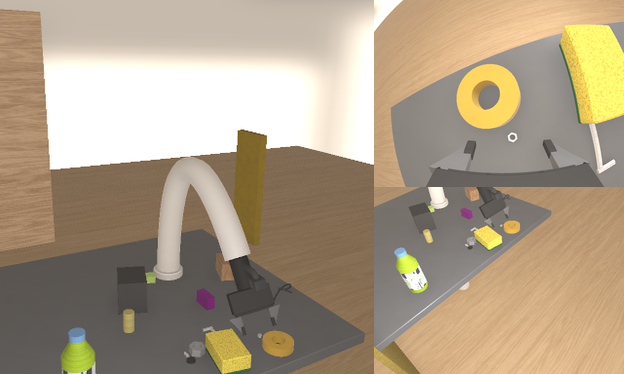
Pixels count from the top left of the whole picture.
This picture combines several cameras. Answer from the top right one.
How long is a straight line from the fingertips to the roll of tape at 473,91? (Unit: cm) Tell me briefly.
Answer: The roll of tape at 473,91 is located 6.9 centimetres from the end effector's fingertips.
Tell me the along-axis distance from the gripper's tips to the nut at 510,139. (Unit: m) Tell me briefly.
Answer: The axial distance from the jaws to the nut at 510,139 is 0.010 metres.
